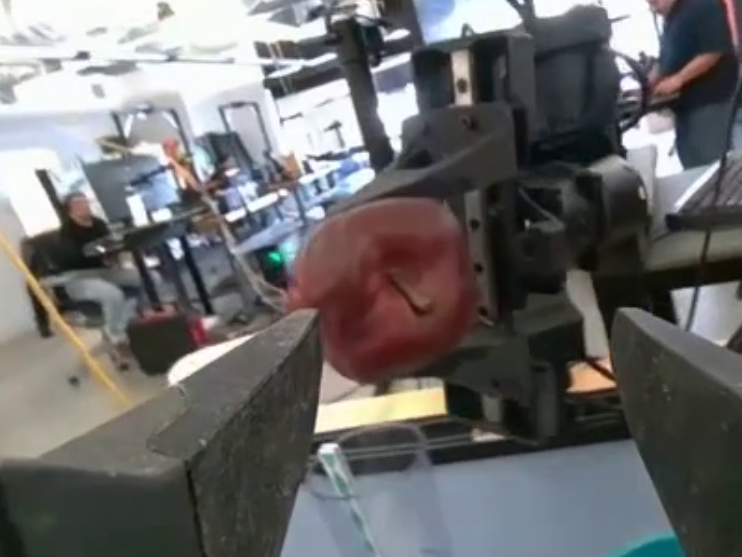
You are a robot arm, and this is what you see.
tool tip to the cup at <396, 505>: 32 cm
